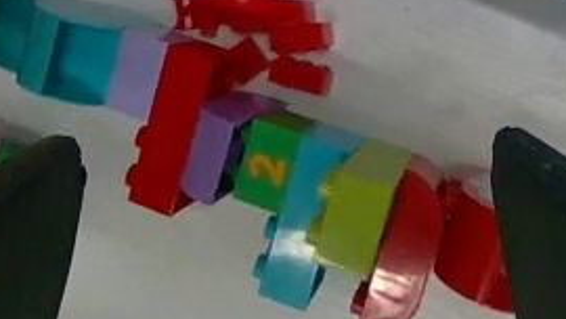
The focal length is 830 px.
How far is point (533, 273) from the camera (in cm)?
12.2
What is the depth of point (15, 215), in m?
0.117
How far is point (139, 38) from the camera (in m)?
0.325
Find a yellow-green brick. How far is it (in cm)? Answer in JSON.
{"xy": [363, 185], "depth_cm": 27.2}
